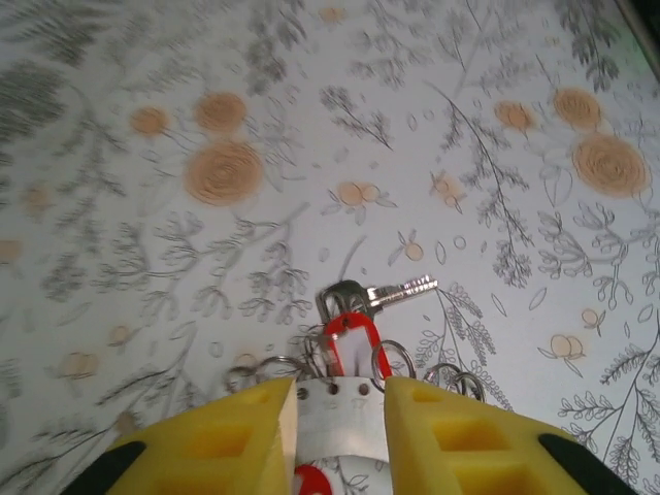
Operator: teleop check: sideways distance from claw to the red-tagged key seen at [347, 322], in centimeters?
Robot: Around 0.4 cm to the right.
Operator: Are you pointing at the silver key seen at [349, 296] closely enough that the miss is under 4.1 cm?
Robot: yes
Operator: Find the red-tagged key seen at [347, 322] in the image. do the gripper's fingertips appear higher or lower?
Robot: In the image, the gripper's fingertips appear lower than the red-tagged key seen at [347, 322].
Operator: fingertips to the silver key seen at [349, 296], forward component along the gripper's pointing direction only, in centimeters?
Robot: That'd be 8.1 cm.
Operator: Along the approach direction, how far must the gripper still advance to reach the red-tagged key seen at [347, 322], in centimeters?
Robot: Approx. 7.0 cm.
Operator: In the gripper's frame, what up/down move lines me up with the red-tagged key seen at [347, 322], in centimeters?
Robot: The gripper should go 3.0 cm down.
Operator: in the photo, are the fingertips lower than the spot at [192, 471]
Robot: No.
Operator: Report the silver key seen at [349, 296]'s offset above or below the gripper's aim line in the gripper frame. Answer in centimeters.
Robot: It's 2.4 cm down.
